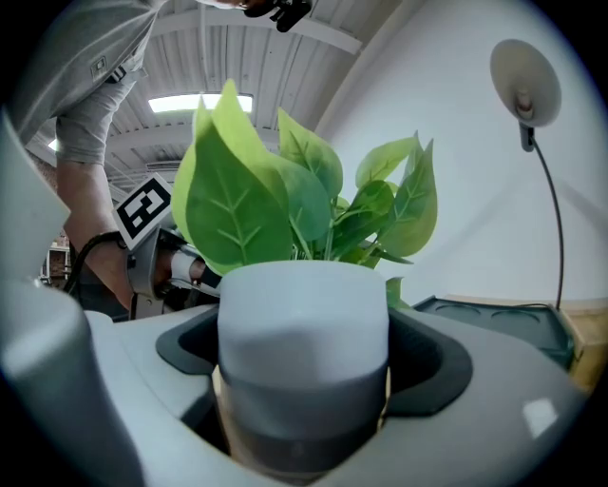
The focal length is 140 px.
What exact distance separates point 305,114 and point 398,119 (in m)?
1.637

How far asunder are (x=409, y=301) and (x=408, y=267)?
0.172m

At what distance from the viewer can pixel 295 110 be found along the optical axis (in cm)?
164.0

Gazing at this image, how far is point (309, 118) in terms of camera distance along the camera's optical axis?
178.0cm

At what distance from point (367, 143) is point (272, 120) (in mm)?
1696

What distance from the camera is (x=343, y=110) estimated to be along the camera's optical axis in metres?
1.174

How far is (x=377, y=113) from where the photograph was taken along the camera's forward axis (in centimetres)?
77.6

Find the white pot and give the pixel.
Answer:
(302,305)

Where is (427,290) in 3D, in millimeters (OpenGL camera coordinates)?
(568, -234, -527)

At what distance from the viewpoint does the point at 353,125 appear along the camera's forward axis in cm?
104.4

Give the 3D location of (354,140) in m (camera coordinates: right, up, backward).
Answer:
(0.424, 0.848, -1.049)

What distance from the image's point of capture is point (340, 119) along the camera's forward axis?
1.231m

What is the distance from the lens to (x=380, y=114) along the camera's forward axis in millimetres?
753

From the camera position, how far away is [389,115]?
682 millimetres

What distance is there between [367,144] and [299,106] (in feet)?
4.590
